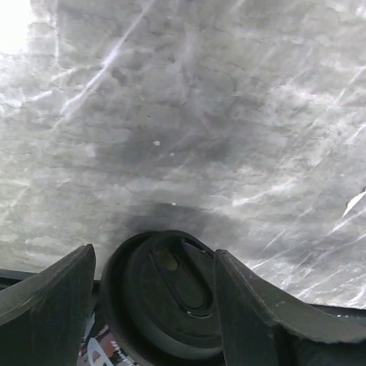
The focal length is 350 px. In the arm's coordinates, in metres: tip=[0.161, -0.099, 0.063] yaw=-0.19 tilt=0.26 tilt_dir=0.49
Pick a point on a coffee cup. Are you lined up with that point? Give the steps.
Coffee cup: pixel (164, 303)
Going straight down, the gripper lands at: (136, 177)
Offset right in the picture: about 0.005 m
Offset up in the picture: about -0.036 m
Picture right, in the arm's axes = (cos(yaw), sin(yaw)) = (cos(-0.19), sin(-0.19)) = (0.982, -0.189)
Picture up, in the arm's axes = (-sin(yaw), cos(yaw)) = (0.189, 0.982)
Move = offset right * picture right + offset up * picture up = 0.005 * (0.982, -0.189) + (-0.036) * (0.189, 0.982) = (-0.002, -0.036) m
Goal = tip + move = (0.161, -0.099) + (-0.002, -0.036) = (0.159, -0.135) m
Distance to move = sqrt((-0.002)^2 + (-0.036)^2) = 0.036 m
Lined up (within 0.02 m)? 0.036 >= 0.02, so no
